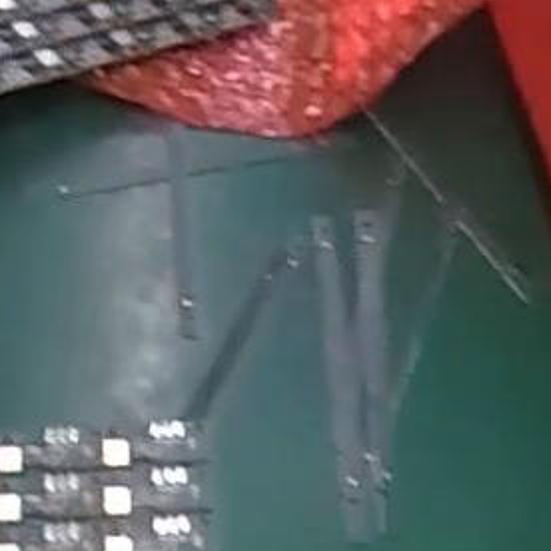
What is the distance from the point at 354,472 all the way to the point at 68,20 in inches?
6.04

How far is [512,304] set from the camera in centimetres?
30.4

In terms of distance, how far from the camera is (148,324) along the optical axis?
0.29 metres

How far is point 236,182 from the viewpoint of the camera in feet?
1.05

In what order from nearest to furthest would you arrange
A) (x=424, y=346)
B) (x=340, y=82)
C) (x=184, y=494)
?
(x=184, y=494) < (x=424, y=346) < (x=340, y=82)

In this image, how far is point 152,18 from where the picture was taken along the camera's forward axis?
337 mm

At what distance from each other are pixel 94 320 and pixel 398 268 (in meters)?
0.08

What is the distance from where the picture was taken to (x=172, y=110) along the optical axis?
329mm

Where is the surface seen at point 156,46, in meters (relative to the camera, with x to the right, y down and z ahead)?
(-0.035, -0.067, 0.332)

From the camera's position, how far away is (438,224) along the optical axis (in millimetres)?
317

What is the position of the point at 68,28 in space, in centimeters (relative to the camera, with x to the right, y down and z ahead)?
(-5.9, -7.0, 32.4)

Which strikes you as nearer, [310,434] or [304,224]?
[310,434]

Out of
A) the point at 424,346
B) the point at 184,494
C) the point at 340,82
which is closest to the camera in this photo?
the point at 184,494

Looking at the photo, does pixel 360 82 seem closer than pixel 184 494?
No

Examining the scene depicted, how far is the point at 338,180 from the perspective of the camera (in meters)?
0.32

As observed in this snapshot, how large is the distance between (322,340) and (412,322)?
25 millimetres

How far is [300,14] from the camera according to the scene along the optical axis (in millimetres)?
351

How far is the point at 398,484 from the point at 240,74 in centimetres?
13.4

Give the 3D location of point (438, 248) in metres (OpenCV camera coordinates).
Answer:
(0.045, -0.007, 0.311)

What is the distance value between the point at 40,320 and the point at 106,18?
0.10 meters

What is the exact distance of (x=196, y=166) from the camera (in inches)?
12.73

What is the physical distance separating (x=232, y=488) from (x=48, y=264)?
8.3cm
